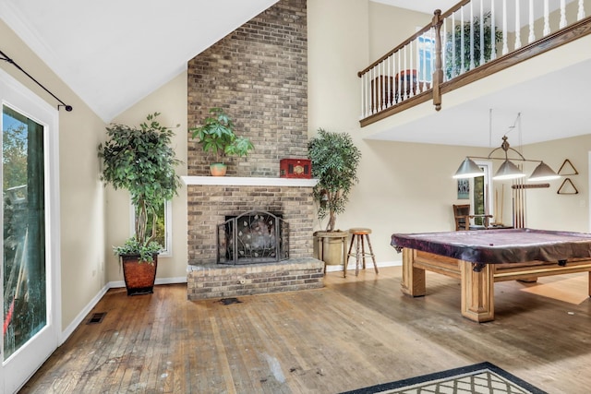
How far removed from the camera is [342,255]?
5.53 m

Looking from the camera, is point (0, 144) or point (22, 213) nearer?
point (0, 144)

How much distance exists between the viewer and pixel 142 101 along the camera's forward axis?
15.9 ft

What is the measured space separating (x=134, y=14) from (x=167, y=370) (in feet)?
9.28

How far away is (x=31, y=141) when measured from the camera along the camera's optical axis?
250 cm

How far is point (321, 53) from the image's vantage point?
5.87m

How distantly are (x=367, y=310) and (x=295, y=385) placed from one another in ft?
5.69

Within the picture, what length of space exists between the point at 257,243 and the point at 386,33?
478 centimetres

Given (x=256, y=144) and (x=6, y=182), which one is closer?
(x=6, y=182)

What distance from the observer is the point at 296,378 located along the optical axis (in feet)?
7.58

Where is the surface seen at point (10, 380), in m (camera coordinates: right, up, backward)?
(-1.81, -1.17, -2.10)

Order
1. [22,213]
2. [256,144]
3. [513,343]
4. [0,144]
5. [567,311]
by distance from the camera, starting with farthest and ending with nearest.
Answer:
[256,144] → [567,311] → [513,343] → [22,213] → [0,144]

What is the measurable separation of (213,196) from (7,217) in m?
2.67

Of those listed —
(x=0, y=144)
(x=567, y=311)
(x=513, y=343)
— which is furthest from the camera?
(x=567, y=311)

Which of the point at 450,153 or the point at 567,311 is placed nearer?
the point at 567,311

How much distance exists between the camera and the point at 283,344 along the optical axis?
2865 mm

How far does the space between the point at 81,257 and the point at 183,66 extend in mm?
2962

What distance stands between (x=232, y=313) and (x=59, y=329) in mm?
1589

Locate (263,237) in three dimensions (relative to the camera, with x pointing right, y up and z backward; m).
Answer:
(-0.48, -0.61, -4.95)

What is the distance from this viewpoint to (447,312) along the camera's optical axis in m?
3.66

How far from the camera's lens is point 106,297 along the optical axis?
4281 mm

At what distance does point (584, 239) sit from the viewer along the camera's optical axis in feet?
11.9

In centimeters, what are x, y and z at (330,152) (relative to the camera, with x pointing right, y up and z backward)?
(56, 72, -535)
